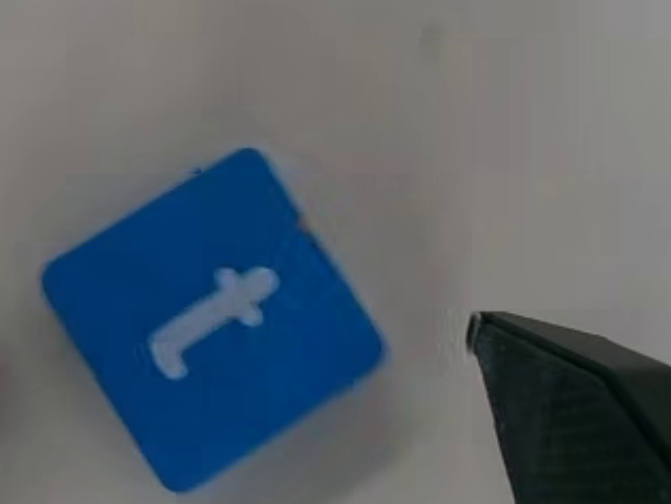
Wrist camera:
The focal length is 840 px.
### dist the surface at (183, 445) to the surface at (411, 96)? Roughly is fine.
~64 millimetres

### Estimate the distance from the camera to the surface at (443, 75). Roughly is fine.
~132 millimetres

### If you measured straight from the surface at (443, 75) to the surface at (32, 109) with a ruler, what would you get? Roughly is fine.
~62 millimetres

### How far into the scene is the surface at (367, 435), counting from the camera? Roughly is fine.
~115 millimetres

### how far away is the surface at (523, 352) from the camera in this shot
Roughly is fine.
~93 millimetres

### Okay, the surface at (183, 445) versus the surface at (411, 96): which one's closer to the camera?
The surface at (183, 445)

### Report the depth value at the surface at (32, 109). Roughly is fine.
~117 millimetres

### Compute the depth of the surface at (462, 181) in camera coordinates. Roughly is fine.
~128 millimetres

